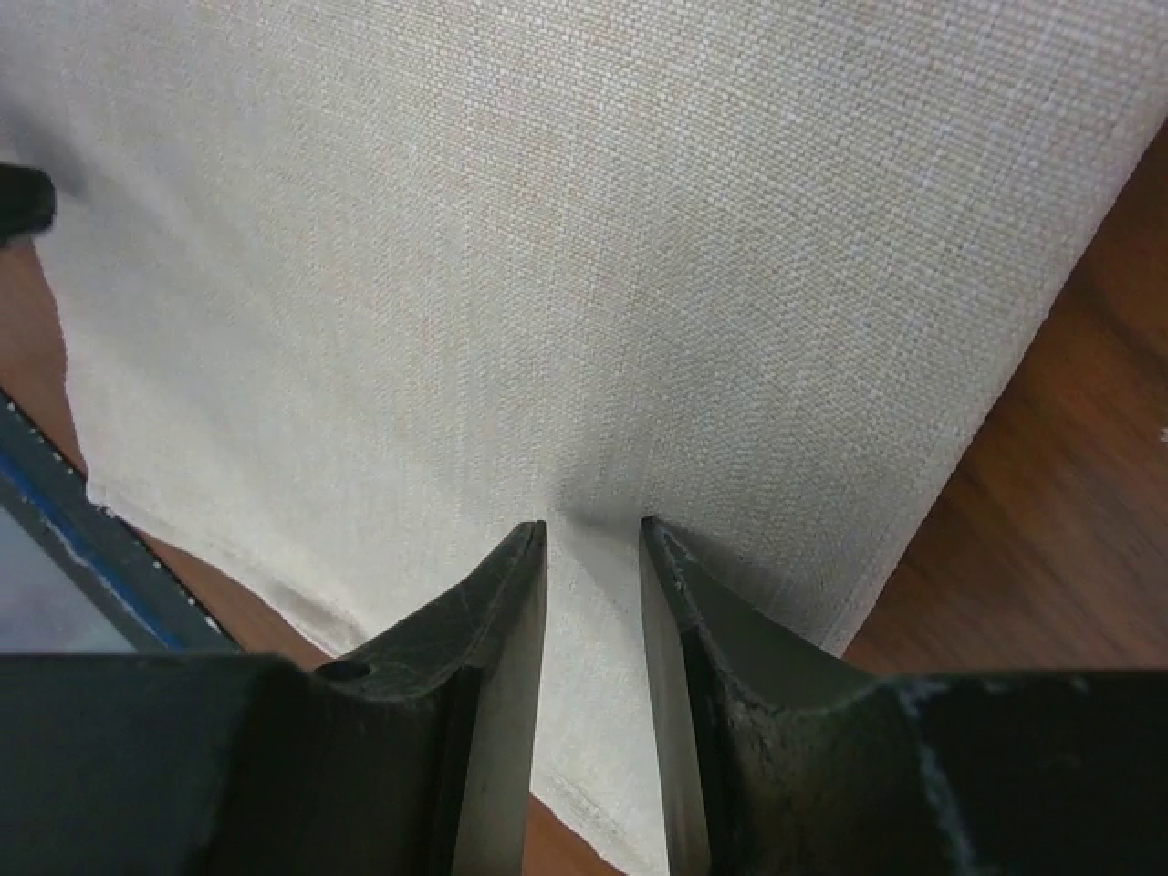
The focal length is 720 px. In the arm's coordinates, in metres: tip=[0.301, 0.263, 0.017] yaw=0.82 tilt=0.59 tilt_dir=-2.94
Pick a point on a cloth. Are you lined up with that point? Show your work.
Cloth: pixel (415, 274)
Where the gripper would land: (601, 524)
Offset right in the picture ≈ -0.044 m
Offset up in the picture ≈ 0.048 m
Picture right, in the arm's axes = (cos(yaw), sin(yaw)) = (cos(0.82), sin(0.82)) = (0.682, 0.731)
Picture up, in the arm's axes = (-sin(yaw), cos(yaw)) = (-0.731, 0.682)
Move = offset right * picture right + offset up * picture up = -0.044 * (0.682, 0.731) + 0.048 * (-0.731, 0.682) = (-0.065, 0.001) m
Target = tip + move = (0.301, 0.263) + (-0.065, 0.001) = (0.236, 0.264) m
Length of the move = sqrt((-0.065)^2 + 0.001^2) = 0.065 m
Lined up (within 0.02 m)? 0.065 >= 0.02, so no
